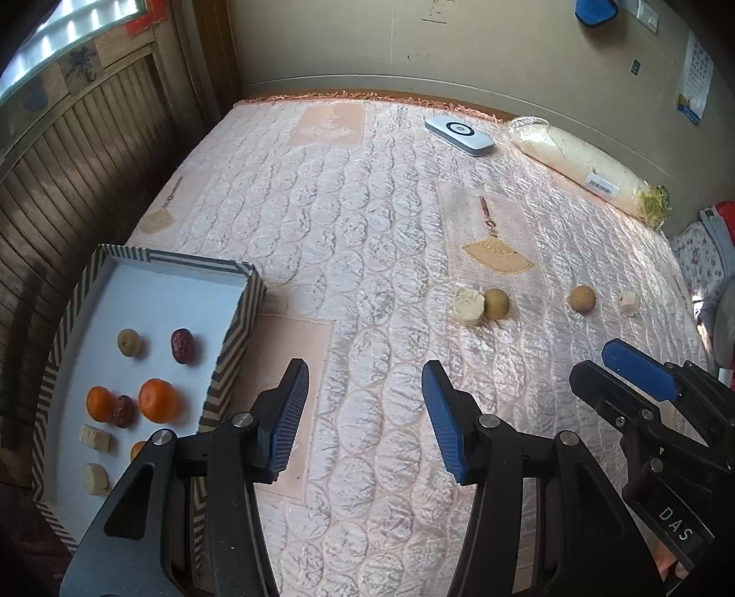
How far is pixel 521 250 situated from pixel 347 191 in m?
0.191

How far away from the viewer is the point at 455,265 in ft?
0.789

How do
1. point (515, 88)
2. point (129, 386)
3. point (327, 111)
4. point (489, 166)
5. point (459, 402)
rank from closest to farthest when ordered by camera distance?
point (459, 402) → point (129, 386) → point (489, 166) → point (327, 111) → point (515, 88)

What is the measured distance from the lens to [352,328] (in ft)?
0.689

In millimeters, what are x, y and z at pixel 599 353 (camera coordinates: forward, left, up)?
(198, -227, -51)

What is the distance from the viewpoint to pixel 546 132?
0.285 m

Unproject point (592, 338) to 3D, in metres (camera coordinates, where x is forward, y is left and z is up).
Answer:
(0.206, -0.221, -0.037)

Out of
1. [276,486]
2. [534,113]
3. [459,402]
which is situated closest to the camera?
[459,402]

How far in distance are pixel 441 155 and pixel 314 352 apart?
0.290m

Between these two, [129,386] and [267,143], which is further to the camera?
[267,143]

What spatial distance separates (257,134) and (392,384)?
0.391 meters

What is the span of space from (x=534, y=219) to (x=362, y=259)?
20.9 centimetres

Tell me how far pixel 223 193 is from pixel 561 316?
38.2cm

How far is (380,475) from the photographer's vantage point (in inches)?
6.33

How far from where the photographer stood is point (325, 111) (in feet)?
1.237

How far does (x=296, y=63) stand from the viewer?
48.3 centimetres

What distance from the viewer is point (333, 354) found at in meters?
0.200

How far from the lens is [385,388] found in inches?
7.48

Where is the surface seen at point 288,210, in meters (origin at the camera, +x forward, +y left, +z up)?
(0.271, 0.076, 0.091)

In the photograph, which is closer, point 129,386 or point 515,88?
point 129,386

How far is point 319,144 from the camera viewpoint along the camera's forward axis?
0.329 meters

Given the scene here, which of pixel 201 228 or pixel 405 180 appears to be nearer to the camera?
pixel 201 228

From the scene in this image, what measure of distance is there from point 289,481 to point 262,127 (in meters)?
0.457
